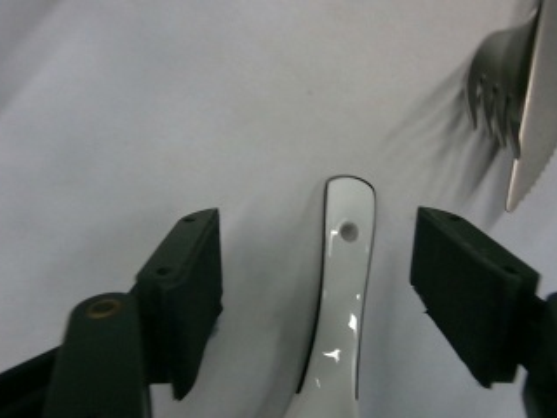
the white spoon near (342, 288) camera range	12.5 cm.
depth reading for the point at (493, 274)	6.9 cm.
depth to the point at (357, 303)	12.6 cm.
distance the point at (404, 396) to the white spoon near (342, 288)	4.3 cm.
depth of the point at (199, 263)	7.7 cm.
